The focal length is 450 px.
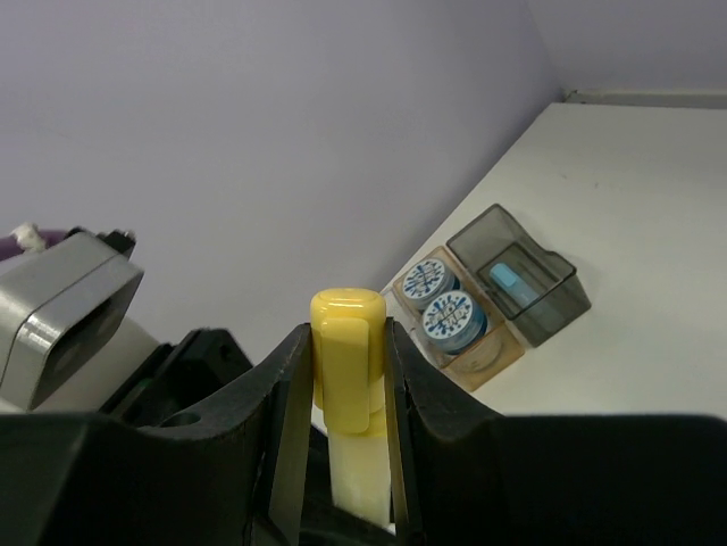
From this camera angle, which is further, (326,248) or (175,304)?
(326,248)

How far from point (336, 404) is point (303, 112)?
490 mm

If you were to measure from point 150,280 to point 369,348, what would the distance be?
491 mm

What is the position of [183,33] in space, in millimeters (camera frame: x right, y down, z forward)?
(-196, -260, 477)

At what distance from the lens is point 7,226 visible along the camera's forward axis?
463mm

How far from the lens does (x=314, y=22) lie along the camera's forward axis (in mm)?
532

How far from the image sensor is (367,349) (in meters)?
0.137

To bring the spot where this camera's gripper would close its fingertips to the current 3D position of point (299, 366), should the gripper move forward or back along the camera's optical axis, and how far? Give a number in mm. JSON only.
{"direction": "back", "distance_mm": 41}

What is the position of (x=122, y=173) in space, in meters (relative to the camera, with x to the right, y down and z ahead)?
(-0.272, -0.114, 0.496)

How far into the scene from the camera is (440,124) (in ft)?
2.159

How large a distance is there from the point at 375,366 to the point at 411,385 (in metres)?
0.052

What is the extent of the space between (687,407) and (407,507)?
38.6 centimetres

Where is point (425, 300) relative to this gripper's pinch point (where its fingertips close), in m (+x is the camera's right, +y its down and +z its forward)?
(0.072, 0.009, 0.359)

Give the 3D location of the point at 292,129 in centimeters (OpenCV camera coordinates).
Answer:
(-9.3, -18.5, 56.5)

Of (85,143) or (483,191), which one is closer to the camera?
(85,143)

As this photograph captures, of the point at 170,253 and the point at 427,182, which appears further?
the point at 427,182

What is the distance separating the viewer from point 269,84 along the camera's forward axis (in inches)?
21.04

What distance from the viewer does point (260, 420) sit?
0.077 m

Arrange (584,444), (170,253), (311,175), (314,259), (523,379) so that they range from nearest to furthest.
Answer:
(584,444)
(523,379)
(170,253)
(311,175)
(314,259)

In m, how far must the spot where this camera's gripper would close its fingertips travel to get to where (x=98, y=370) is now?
0.090

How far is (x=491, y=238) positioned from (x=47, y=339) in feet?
1.689

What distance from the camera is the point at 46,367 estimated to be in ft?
0.391

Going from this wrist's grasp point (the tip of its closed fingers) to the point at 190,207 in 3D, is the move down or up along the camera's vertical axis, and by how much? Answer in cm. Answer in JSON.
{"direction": "up", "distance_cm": 10.2}

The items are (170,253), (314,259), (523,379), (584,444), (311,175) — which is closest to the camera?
(584,444)

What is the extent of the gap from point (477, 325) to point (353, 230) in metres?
0.268

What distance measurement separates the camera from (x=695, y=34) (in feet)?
1.704

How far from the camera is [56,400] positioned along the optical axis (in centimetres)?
14.1
